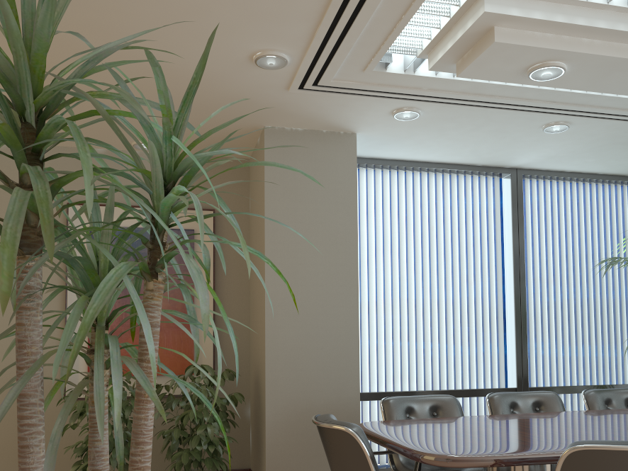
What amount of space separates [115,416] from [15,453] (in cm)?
498

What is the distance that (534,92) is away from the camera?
461cm

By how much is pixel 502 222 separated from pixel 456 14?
3.40 m

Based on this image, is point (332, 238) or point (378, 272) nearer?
point (332, 238)

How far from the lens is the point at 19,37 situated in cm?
113

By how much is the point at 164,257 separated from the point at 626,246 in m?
6.76

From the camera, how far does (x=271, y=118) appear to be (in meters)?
5.13

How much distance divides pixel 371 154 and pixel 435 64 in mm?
2127

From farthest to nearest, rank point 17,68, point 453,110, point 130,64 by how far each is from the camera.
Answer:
point 453,110 > point 130,64 > point 17,68

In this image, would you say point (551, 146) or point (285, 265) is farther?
point (551, 146)

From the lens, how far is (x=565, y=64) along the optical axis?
147 inches

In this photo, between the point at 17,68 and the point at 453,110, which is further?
the point at 453,110

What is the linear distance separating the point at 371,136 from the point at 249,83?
4.73 feet

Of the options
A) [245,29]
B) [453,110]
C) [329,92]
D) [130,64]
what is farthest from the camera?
[453,110]

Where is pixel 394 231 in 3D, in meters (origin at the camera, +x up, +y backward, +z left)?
(0.03, -6.21, -0.80)

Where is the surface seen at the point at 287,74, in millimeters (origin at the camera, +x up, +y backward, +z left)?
(1064, -4325, 175)

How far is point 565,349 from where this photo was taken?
6.44m

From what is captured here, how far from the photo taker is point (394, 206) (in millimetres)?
6263

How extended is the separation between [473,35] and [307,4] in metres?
0.93

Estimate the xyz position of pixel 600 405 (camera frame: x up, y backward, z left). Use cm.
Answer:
(-133, -473, -225)

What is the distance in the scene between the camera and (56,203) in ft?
3.49

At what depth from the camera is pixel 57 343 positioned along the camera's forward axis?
549cm

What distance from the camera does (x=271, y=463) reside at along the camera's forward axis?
4.82 metres
